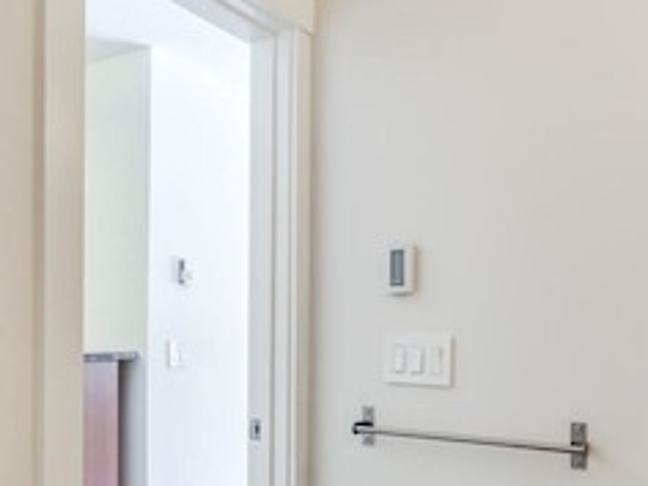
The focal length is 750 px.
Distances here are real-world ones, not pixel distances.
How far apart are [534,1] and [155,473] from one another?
2370 millimetres

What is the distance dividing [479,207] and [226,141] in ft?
7.66

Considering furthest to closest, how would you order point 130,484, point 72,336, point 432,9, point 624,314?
point 130,484
point 432,9
point 624,314
point 72,336

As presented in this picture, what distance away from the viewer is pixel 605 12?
1.74 m

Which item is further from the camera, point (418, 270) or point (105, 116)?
point (105, 116)

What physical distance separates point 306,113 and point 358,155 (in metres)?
0.18

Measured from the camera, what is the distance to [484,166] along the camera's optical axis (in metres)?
1.82

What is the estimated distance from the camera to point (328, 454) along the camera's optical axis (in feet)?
6.41

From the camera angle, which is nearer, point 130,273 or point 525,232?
point 525,232

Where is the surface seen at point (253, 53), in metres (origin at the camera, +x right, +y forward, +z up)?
(-0.20, 2.07, 0.49)

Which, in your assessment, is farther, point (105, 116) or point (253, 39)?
point (105, 116)

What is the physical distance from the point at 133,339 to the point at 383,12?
6.20ft

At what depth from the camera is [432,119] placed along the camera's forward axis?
1902 mm

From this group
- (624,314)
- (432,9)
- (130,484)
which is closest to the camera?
(624,314)

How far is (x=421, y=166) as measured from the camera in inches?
74.9

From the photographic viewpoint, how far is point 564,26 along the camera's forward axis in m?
1.78

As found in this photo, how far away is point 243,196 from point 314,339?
7.19 ft

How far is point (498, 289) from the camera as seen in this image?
178 cm

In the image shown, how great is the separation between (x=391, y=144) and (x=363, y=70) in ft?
0.71

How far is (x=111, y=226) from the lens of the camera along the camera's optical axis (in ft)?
11.2

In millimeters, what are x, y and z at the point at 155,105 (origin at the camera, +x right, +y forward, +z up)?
(-774, 3405, 605)

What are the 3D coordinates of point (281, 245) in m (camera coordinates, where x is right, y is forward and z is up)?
(-0.12, 1.98, -0.01)

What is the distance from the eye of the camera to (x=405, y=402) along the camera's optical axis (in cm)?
186
